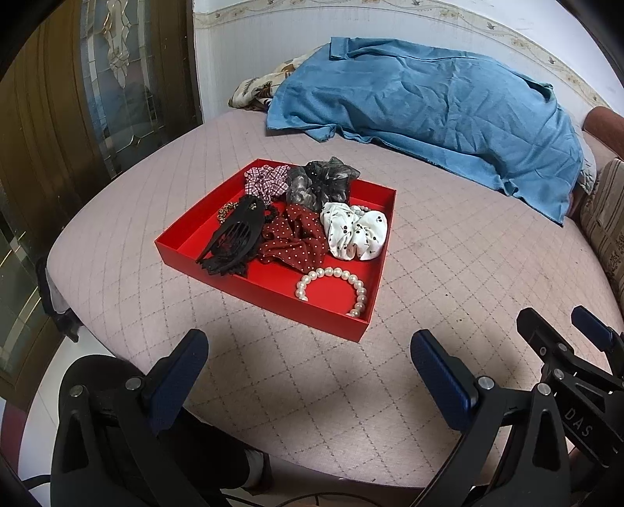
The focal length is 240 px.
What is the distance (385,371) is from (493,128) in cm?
64.7

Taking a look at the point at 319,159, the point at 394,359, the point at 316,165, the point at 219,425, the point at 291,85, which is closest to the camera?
the point at 219,425

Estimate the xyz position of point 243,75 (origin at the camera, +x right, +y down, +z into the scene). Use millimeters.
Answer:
(-317, -886, 853)

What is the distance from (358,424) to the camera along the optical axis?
0.519 ft

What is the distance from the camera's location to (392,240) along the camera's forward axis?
0.306 metres

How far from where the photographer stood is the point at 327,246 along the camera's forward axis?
25.4 cm

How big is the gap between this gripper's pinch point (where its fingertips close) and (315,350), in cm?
8.1

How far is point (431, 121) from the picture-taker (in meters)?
0.483

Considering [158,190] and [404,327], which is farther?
[158,190]

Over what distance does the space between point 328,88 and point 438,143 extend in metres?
0.338

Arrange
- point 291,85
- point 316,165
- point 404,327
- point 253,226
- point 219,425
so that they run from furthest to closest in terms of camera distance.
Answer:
1. point 291,85
2. point 316,165
3. point 253,226
4. point 404,327
5. point 219,425

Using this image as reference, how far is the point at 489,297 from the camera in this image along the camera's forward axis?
0.245 metres

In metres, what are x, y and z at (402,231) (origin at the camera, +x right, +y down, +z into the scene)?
(0.131, -0.044, 0.322)

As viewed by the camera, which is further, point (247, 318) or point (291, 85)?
point (291, 85)

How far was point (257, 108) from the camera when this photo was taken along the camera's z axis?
70.0 centimetres

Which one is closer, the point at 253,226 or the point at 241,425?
the point at 241,425

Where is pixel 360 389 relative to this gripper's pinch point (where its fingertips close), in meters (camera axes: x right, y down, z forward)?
(0.042, 0.071, 0.047)

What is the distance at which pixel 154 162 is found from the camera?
490 millimetres

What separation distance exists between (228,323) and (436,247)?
0.282 metres

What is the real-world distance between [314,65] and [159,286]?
809mm

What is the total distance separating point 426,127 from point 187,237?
0.600 metres

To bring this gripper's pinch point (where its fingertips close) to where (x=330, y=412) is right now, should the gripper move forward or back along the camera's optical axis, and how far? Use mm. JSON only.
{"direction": "forward", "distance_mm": 35}

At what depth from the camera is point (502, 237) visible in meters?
0.334

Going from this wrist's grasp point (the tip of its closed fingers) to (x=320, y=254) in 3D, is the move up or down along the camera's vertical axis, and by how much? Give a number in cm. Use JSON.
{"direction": "up", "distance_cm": 4.3}

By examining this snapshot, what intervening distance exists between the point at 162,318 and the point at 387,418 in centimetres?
23.3

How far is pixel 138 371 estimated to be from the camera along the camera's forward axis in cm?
16.5

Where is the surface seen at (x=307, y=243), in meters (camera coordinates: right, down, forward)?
(-0.002, -0.019, 0.250)
